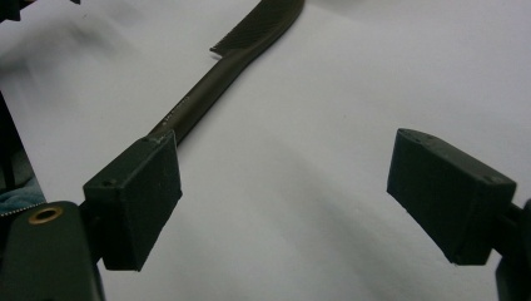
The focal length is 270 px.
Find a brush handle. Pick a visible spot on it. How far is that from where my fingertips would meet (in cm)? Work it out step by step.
Where the fingertips would meet: pixel (286, 166), depth ≈ 11.2 cm
Brush handle: pixel (179, 121), depth ≈ 19.6 cm
Ahead = object depth - fingertip depth = 19.6 - 11.2 = 8.4 cm
Right of the fingertips ≈ -7.0 cm
Down from the fingertips ≈ -2.8 cm
Straight-line distance = √(ahead² + right² + down²) = √(8.4² + (-7.0)² + (-2.8)²) = 11.3 cm
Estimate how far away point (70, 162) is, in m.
0.222
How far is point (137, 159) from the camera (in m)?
0.077
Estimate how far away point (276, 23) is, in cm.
24.2
